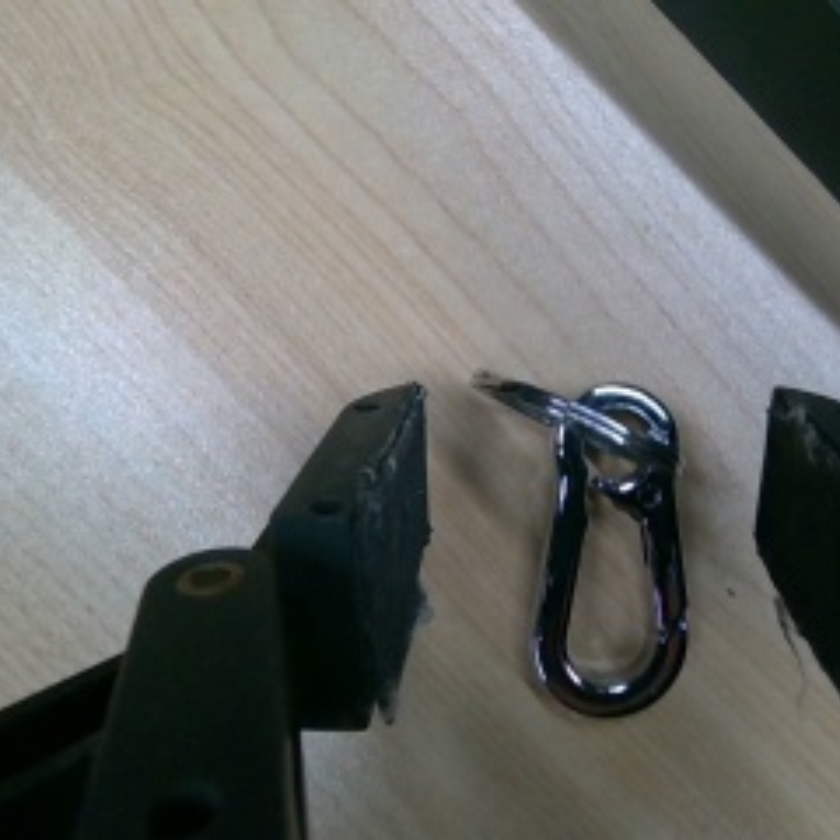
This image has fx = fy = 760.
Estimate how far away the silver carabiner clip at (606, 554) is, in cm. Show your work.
Actual size ≈ 4.7 cm
Endpoints: (573, 399), (639, 707)
Size in the image = √((639 − 573)² + (707 − 399)²) = 315 px
Distance from the camera = focal length × actual size ÷ size in the image = 760 × 4.7 ÷ 315 = 11.3 cm
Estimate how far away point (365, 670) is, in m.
0.071
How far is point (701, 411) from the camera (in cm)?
11.8
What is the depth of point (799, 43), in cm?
9.9
